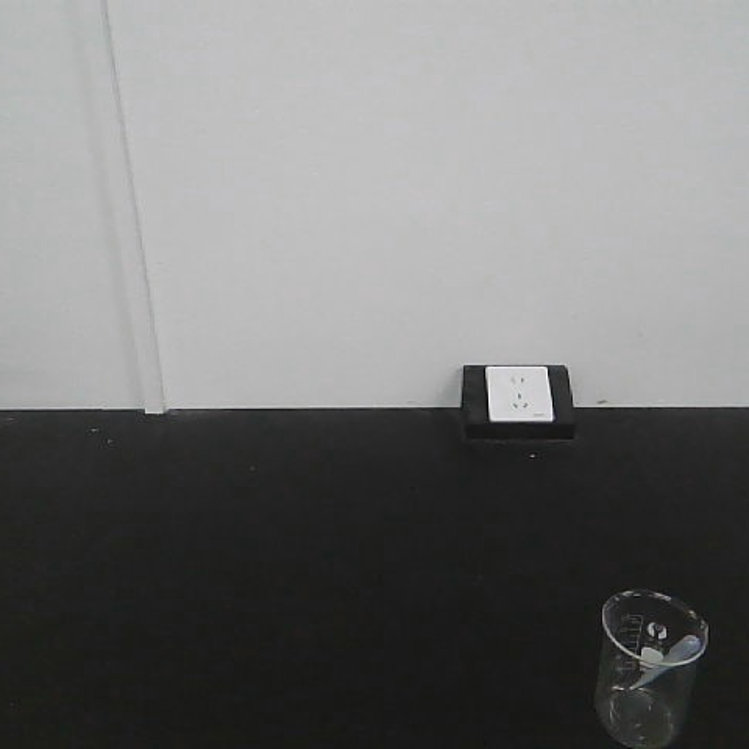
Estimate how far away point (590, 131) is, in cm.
95.0
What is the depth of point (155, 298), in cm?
102.6
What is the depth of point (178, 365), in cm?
107.1
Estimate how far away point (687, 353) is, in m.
1.084
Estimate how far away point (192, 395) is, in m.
1.091
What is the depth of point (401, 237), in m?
1.002
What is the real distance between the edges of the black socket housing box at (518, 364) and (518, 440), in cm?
10.8
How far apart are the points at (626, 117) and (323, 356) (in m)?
0.501
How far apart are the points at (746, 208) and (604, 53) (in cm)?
27.7
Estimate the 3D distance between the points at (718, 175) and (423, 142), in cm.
38.0
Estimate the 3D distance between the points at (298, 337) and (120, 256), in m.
0.254
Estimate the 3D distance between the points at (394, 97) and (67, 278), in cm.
49.6
